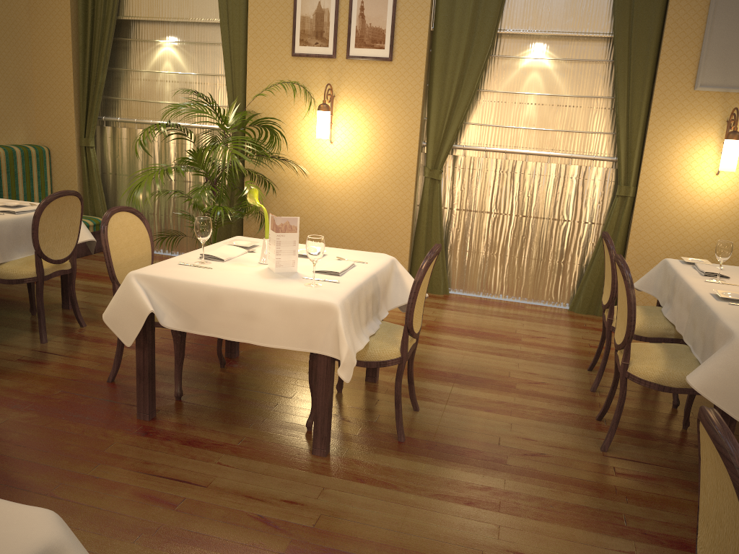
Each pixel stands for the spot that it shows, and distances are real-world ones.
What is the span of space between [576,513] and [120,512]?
181 cm

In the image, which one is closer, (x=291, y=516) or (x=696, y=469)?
(x=291, y=516)

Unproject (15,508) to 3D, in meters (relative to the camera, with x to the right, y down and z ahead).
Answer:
(-0.66, 0.43, 1.20)

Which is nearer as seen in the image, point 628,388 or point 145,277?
point 145,277

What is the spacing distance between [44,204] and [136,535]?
7.65 ft

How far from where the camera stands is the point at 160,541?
2.28m

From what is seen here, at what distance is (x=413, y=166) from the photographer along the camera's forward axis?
18.5ft

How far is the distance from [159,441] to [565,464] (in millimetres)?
1902

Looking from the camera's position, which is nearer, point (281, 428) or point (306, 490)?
point (306, 490)

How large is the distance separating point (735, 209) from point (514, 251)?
5.77ft

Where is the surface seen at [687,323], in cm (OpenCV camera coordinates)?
(168, 25, 338)

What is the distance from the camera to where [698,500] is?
1.57m

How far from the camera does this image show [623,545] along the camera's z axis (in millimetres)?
2446

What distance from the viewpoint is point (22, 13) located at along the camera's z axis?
20.4 ft

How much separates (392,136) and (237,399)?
10.00ft

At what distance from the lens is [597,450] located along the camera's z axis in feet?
10.4

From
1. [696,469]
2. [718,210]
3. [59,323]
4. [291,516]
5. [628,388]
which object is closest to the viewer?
[291,516]

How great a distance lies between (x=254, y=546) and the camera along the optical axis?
7.52ft

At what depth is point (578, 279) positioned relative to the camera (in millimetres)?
5659

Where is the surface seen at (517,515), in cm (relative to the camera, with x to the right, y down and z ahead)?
(60, 97, 259)

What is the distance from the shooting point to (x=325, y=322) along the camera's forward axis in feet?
8.98

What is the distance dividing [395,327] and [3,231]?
2564mm

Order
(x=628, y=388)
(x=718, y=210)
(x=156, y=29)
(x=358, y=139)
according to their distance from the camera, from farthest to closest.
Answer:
(x=156, y=29) > (x=358, y=139) > (x=718, y=210) > (x=628, y=388)
